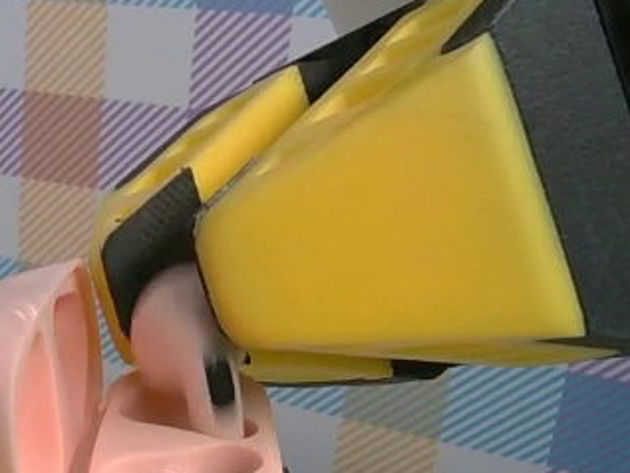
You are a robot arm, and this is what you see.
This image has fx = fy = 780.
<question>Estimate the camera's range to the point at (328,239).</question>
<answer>That's 8.4 centimetres.</answer>
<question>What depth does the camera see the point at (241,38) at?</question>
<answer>Maybe 69.1 centimetres.</answer>
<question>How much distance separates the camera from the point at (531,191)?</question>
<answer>That's 8.7 centimetres.</answer>
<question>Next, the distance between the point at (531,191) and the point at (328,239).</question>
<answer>roughly 2.2 centimetres</answer>
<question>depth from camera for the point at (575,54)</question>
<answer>10.1 centimetres, roughly.</answer>
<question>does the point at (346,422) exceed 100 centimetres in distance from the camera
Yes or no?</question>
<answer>no</answer>
